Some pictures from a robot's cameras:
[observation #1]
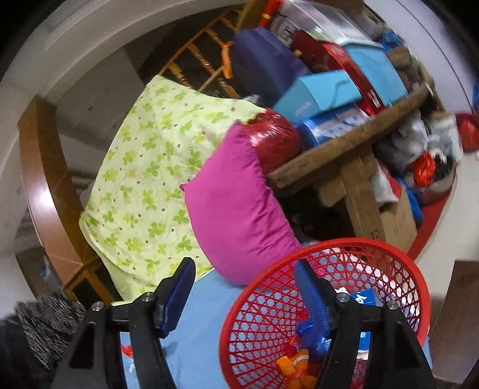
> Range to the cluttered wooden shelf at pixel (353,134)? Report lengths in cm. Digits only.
40.7
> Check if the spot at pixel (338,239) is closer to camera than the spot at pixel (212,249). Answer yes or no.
yes
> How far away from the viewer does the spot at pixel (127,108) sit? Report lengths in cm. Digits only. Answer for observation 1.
250.8
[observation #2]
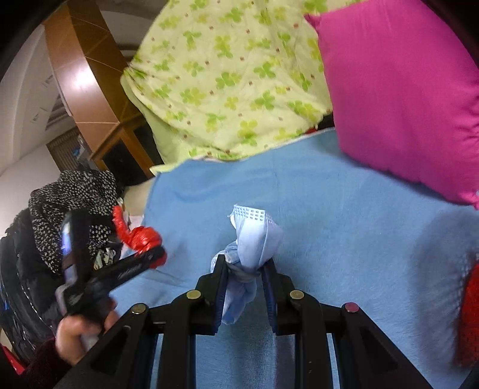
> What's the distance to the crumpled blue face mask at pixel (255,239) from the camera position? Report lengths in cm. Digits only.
10.8
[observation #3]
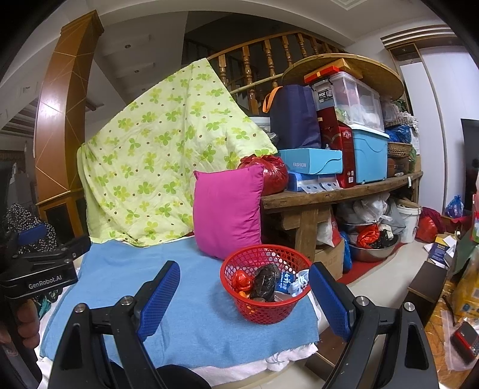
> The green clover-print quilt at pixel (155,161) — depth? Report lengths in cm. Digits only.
122.4
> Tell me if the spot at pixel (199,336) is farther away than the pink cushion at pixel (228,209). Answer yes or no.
no
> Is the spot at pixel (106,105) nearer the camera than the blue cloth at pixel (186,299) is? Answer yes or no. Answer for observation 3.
no
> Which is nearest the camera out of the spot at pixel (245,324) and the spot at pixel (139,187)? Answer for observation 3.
spot at pixel (245,324)
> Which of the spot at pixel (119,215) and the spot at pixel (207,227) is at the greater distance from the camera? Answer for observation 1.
spot at pixel (119,215)
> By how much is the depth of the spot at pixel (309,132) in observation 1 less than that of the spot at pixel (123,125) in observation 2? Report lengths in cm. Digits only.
31.8
